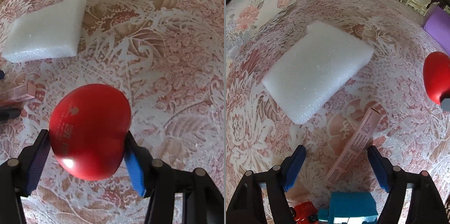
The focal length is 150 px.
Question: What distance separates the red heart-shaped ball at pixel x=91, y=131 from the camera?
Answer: 8.9 cm

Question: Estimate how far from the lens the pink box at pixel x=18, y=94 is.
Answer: 16.5 cm

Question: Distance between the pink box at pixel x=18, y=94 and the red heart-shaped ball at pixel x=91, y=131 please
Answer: 13.3 cm

